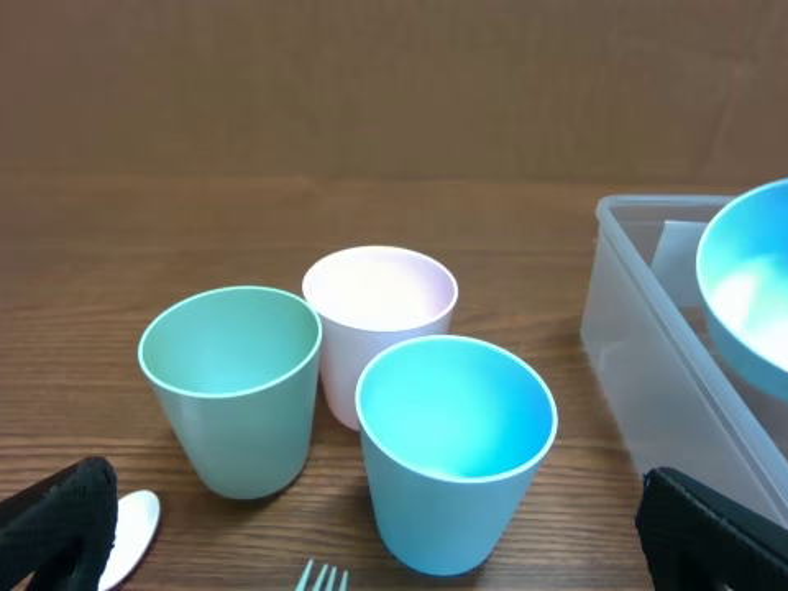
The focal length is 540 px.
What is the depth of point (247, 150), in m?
0.569
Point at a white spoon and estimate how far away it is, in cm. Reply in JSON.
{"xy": [138, 506], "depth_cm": 25.0}
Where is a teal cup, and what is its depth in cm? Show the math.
Location: (229, 345)
Endpoints: (204, 293), (298, 474)
Span in the image = √((298 - 204)² + (474 - 293)²) = 204 px
True span ≈ 10.0 cm
Distance from the camera = focal length × true span / span in the image = 540 × 10.0 / 204 = 26.5 cm
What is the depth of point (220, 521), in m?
0.251
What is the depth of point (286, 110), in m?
0.546
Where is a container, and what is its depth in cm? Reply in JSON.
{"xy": [780, 465], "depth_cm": 17.8}
